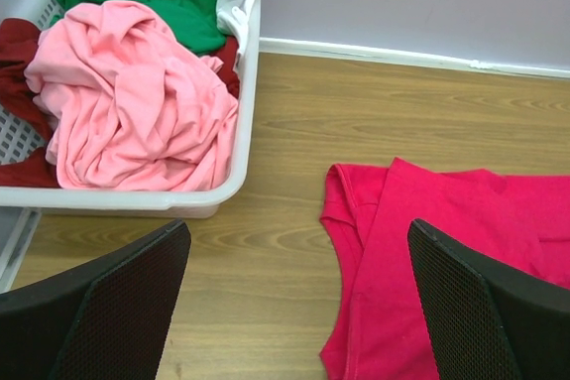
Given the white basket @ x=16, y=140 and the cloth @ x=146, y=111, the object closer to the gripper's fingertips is the cloth.
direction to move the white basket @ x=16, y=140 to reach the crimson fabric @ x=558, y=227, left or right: right
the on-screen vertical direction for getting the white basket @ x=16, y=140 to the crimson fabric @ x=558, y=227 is down
